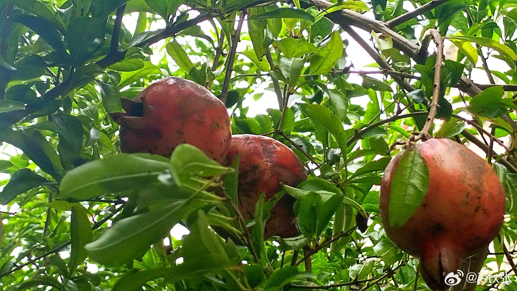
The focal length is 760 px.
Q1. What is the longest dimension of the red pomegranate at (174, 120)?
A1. That's around 0.09 m.

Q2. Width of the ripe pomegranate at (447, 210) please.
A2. Around 0.09 m across.

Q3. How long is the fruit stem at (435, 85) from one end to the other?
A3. Roughly 0.08 m at its longest.

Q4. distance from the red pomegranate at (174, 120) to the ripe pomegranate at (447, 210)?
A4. About 0.20 m apart.

